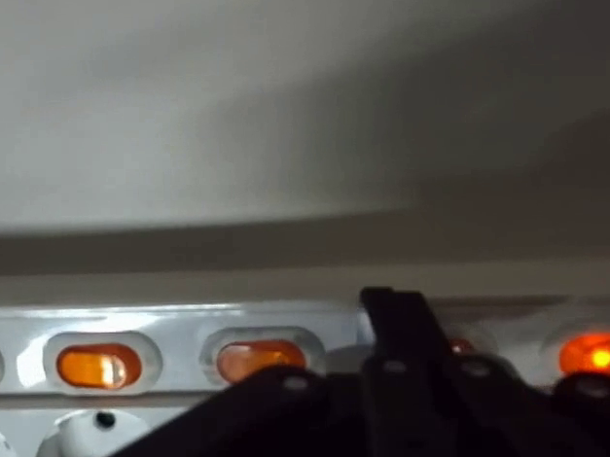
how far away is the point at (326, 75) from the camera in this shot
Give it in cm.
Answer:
19.7
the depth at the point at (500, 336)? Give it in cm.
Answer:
17.7
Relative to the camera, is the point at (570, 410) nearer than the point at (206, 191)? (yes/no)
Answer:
Yes
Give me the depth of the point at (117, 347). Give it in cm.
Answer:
17.8
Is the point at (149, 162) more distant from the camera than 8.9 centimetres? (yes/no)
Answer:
Yes
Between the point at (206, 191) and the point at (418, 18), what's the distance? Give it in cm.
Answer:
7.4
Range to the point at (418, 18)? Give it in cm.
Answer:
19.3
